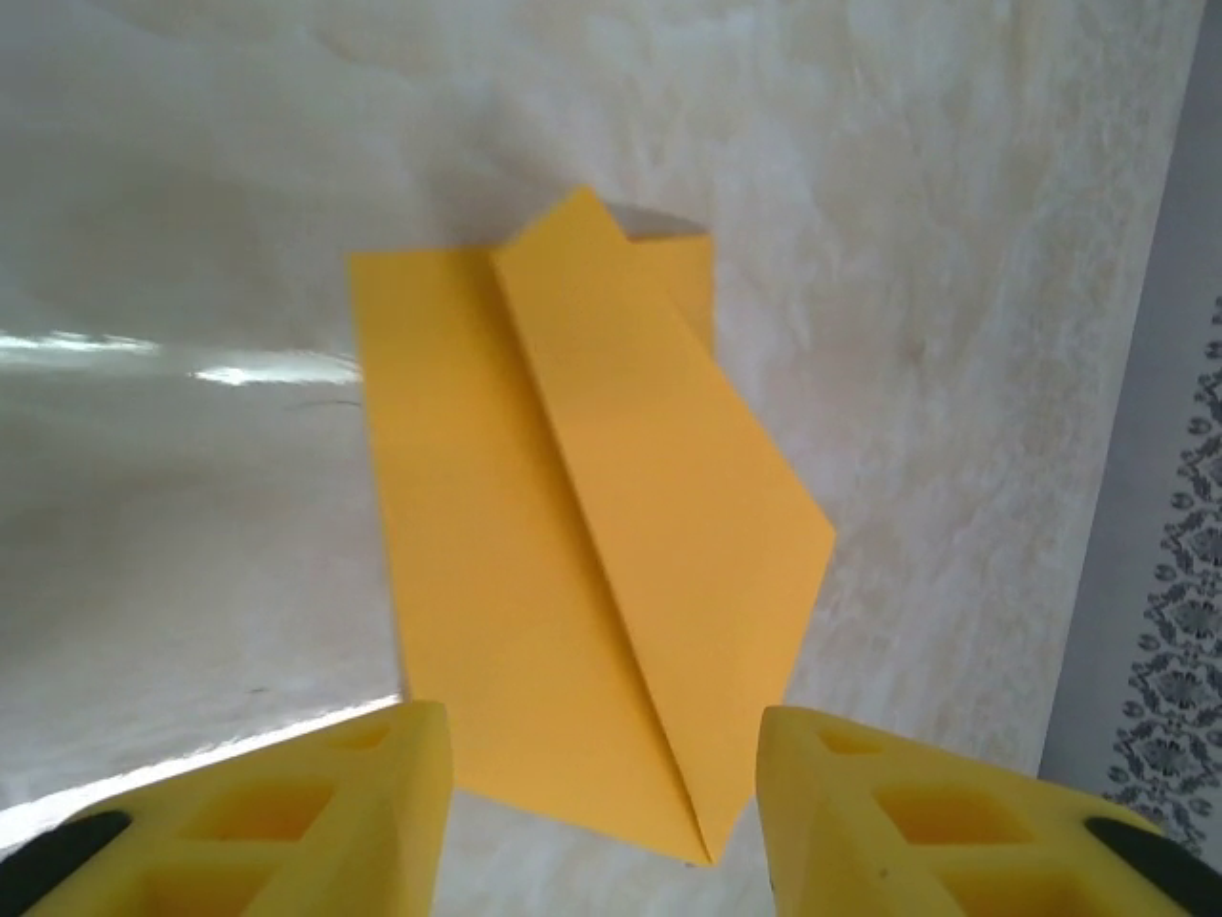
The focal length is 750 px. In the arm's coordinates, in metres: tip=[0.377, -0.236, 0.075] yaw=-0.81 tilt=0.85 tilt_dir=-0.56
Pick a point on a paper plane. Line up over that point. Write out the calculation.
Paper plane: at (573, 574)
Where the gripper would land: (359, 602)
Offset right in the picture ≈ 0.050 m
Offset up in the picture ≈ -0.009 m, ignoring height (the point only appears above the landing spot because of the viewpoint)
Picture right, in the arm's axes = (cos(yaw), sin(yaw)) = (cos(-0.81), sin(-0.81)) = (0.689, -0.724)
Picture up, in the arm's axes = (-sin(yaw), cos(yaw)) = (0.724, 0.689)
Move = offset right × picture right + offset up × picture up = 0.050 × (0.689, -0.724) + (-0.009) × (0.724, 0.689) = (0.028, -0.042) m
New position = tip + move = (0.377, -0.236) + (0.028, -0.042) = (0.405, -0.278) m
Length of the move = √(0.028² + (-0.042)²) = 0.050 m
Lined up already (within 0.02 m)? 0.050 ≥ 0.02, so no
